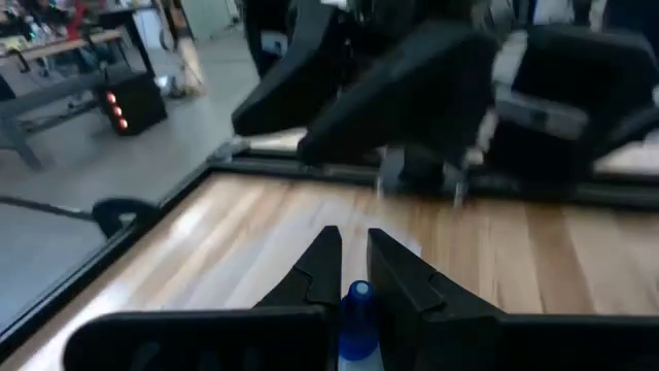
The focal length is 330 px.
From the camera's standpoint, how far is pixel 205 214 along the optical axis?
510mm

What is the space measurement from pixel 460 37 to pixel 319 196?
408 mm

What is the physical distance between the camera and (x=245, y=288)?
38.1cm

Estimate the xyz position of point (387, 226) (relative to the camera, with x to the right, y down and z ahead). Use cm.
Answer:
(7.3, 4.9, 44.1)

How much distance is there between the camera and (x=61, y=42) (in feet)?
9.169

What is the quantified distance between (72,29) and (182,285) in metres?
3.611

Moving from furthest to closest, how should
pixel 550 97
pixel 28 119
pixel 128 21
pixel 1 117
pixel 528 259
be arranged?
pixel 128 21, pixel 28 119, pixel 1 117, pixel 528 259, pixel 550 97

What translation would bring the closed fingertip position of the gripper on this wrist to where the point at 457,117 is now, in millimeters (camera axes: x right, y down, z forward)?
(40, -47, 22)

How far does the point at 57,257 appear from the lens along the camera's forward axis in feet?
5.922

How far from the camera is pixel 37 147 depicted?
3112 mm

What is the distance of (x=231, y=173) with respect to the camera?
1.992 ft

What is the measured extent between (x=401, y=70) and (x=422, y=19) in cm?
4.6

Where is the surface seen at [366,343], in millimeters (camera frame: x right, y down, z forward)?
(9, 41, 88)

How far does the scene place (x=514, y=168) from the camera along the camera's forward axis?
0.485 feet

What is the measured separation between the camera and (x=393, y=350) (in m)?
0.076

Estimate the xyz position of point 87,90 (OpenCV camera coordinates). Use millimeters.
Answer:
(-2313, -932, 3110)

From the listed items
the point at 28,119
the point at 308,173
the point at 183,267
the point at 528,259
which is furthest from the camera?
the point at 28,119

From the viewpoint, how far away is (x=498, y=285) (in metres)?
0.344

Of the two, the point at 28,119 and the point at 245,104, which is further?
the point at 28,119

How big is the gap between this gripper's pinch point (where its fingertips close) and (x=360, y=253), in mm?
304

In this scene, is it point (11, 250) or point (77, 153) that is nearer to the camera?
point (11, 250)

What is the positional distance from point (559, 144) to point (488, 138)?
28 mm

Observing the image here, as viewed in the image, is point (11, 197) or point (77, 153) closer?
point (11, 197)

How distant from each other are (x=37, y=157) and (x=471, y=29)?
387.4cm

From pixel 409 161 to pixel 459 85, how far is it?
371 mm

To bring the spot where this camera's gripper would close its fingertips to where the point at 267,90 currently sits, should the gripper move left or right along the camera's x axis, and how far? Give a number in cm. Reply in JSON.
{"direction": "left", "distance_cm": 3.6}

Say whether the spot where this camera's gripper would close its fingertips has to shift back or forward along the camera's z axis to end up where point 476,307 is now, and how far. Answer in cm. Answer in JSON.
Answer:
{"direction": "back", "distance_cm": 4.9}
